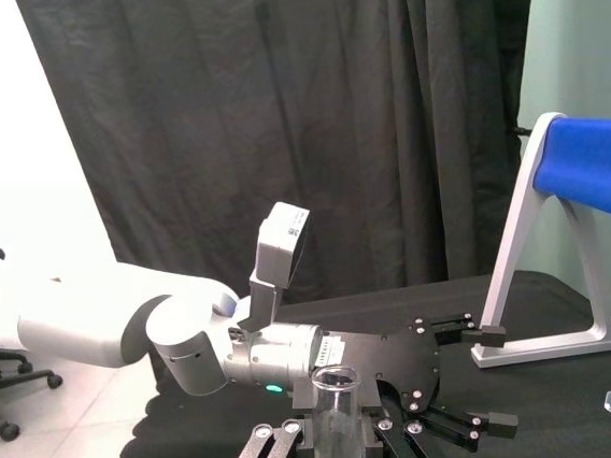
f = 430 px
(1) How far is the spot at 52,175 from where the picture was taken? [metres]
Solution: 2.15
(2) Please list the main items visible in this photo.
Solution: Robot arm, grippers, clear tube, dark curtain, covered table, blue-and-white frame
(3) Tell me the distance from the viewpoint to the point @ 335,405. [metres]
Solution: 0.14
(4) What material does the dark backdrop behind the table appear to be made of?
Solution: Fabric
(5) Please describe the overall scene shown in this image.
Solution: A white robotic arm with a black gripper extends over a surface draped in dark cloth, while a clear cylindrical vessel is positioned at the jaws in the foreground. A dark curtain hangs behind the arm, and a white frame with a blue upper part stands on the right. Part of a light-coloured floor and the base of a wheeled chair are visible on the left.
